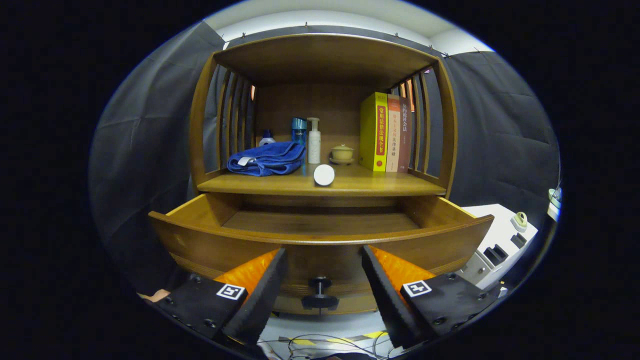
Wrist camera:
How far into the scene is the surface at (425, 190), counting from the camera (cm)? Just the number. 28.6
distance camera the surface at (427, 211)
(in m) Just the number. 0.327
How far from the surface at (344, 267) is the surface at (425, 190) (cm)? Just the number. 24.2
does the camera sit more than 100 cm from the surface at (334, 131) No
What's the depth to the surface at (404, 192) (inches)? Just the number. 11.1
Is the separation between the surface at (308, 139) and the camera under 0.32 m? No
